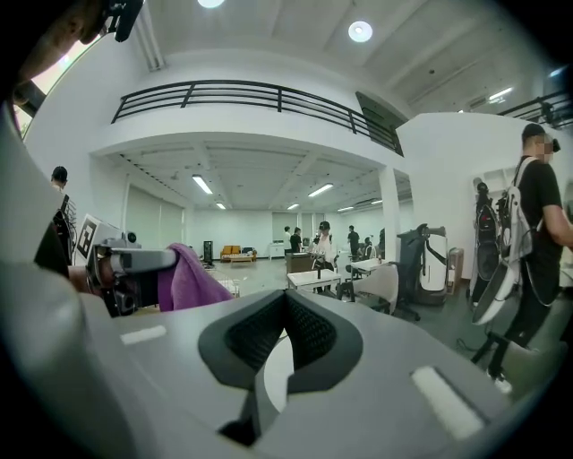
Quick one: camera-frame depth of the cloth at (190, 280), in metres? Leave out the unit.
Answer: 0.190
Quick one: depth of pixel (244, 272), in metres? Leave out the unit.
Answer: 4.447
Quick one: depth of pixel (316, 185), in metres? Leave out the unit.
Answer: 4.037
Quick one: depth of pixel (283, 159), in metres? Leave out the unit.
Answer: 2.594
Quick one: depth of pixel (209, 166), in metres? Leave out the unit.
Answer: 2.319
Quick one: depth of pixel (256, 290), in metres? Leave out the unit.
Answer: 3.163
